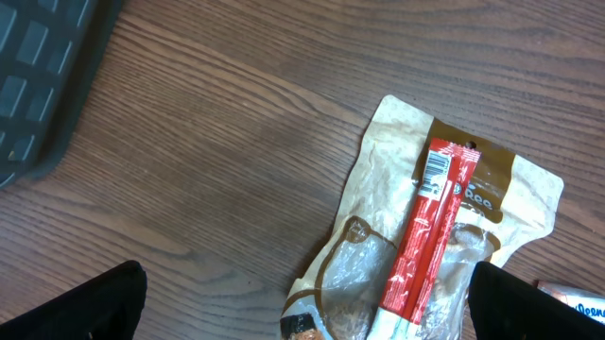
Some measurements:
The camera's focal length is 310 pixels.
**Question:** distance gripper fingertips→the red stick-shaped packet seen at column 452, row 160? No need to be exact. Reply in plain English.
**Answer:** Right now, the red stick-shaped packet is 161 mm from the gripper tips.

